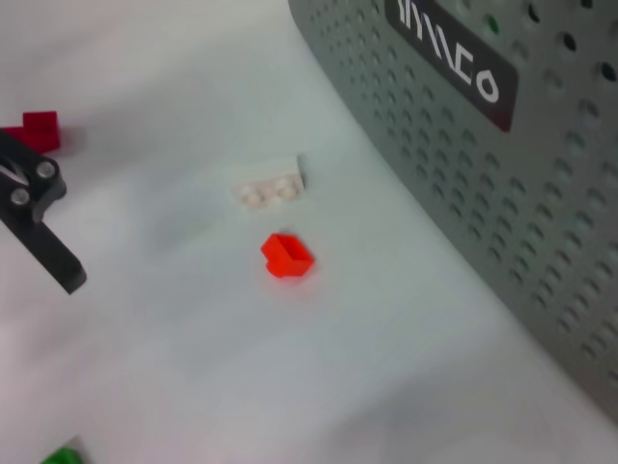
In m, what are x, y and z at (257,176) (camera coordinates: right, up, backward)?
(-0.026, 0.027, -0.267)

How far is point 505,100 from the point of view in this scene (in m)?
0.143

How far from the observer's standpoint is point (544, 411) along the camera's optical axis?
0.207 meters

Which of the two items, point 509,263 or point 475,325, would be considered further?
point 475,325

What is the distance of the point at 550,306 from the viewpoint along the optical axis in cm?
18.3

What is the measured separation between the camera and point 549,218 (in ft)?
0.505

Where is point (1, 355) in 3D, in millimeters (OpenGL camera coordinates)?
(-131, -50, -248)

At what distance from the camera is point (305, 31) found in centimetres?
28.2

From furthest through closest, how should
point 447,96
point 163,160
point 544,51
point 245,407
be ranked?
point 163,160, point 245,407, point 447,96, point 544,51

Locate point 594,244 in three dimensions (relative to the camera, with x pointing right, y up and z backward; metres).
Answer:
(0.067, -0.002, -0.143)

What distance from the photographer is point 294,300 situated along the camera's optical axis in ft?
0.787

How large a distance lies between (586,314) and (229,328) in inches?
5.27

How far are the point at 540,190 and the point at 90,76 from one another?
25.4cm

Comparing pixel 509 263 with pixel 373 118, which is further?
pixel 373 118

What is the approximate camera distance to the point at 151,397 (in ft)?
0.753

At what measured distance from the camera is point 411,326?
228 millimetres

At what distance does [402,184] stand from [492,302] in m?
0.064

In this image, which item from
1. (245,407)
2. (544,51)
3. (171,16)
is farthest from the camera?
(171,16)

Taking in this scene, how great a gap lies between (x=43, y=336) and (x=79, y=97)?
0.431 feet

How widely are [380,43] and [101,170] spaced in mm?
158

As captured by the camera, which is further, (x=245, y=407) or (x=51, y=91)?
(x=51, y=91)

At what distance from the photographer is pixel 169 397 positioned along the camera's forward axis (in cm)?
22.9

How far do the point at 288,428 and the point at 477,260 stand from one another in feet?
0.306
